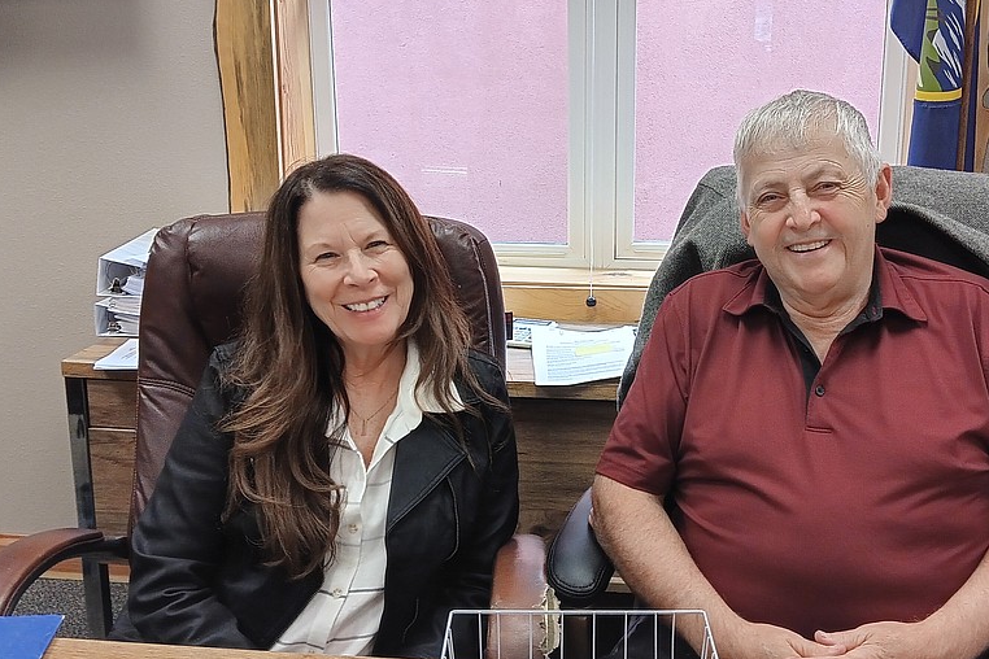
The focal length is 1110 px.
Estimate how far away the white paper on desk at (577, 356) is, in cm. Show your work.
Edge pixels: (531, 353), (632, 351)
Real size ≈ 20.7 cm
Size in the image = √((632 − 531)² + (353 − 351)²) = 101 px
Depth = focal length × real size ÷ size in the image = 1110 × 20.7 ÷ 101 = 227.5 cm
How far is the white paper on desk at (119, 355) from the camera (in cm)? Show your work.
Edge pixels: (94, 362), (138, 362)
Real size ≈ 8.9 cm
Size in the image = 138 − 94 = 44 px
Depth = focal length × real size ÷ size in the image = 1110 × 8.9 ÷ 44 = 224.5 cm
